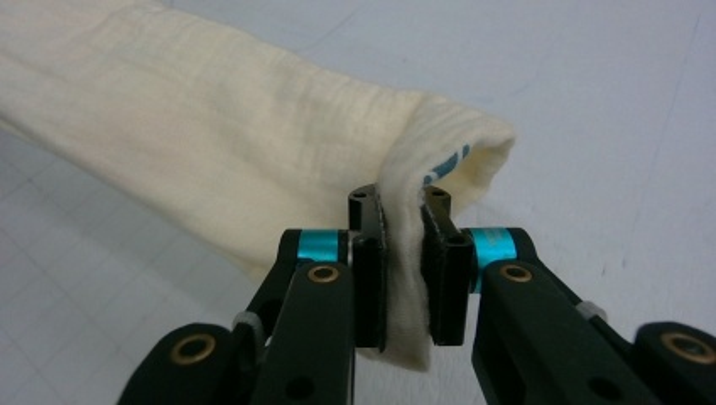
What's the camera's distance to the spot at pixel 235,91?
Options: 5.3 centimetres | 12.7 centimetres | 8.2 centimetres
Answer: 12.7 centimetres
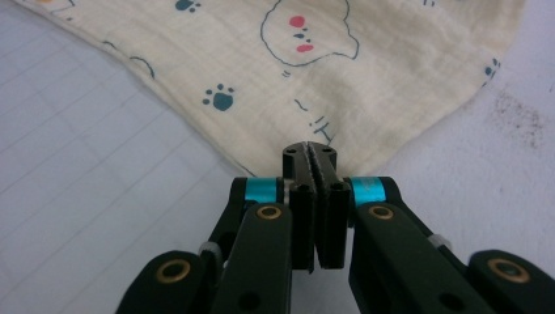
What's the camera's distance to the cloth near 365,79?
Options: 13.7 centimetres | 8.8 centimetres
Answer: 13.7 centimetres
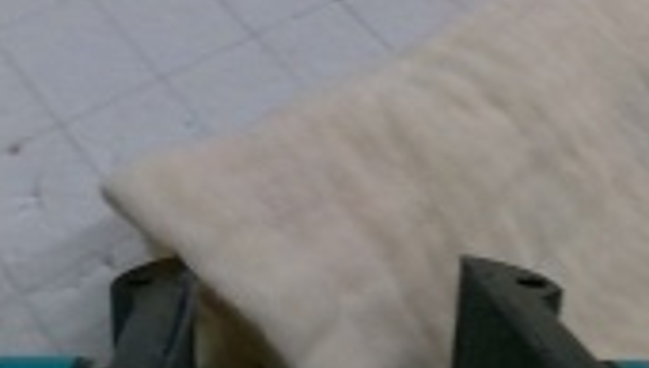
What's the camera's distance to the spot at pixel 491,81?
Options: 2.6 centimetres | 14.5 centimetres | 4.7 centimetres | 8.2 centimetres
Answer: 14.5 centimetres
